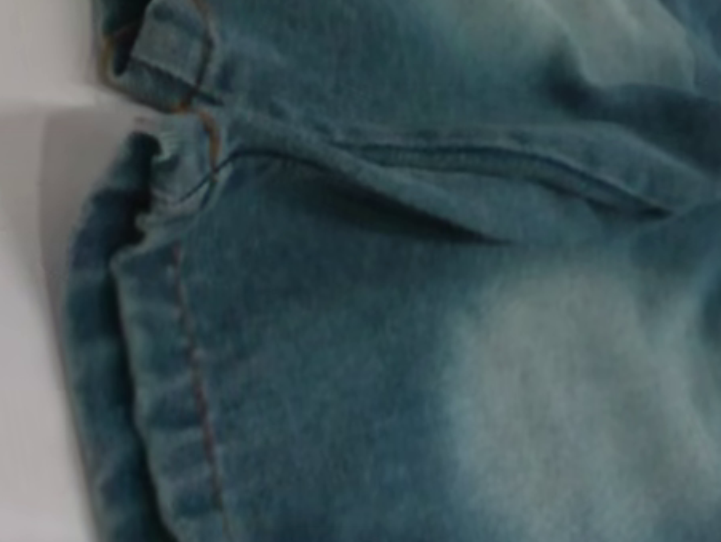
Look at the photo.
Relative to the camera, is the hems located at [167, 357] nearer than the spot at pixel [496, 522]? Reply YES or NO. YES.
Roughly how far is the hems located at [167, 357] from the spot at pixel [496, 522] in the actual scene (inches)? 4.1 inches.
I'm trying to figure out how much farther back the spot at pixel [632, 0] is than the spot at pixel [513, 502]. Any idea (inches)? 4.5 inches.
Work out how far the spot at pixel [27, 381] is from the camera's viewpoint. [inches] 6.9 inches.
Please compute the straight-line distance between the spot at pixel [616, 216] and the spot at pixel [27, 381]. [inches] 7.1 inches.
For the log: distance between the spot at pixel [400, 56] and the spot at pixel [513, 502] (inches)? 4.9 inches.
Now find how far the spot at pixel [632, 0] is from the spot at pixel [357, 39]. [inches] 6.2 inches.
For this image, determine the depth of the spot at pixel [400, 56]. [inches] 10.5 inches.
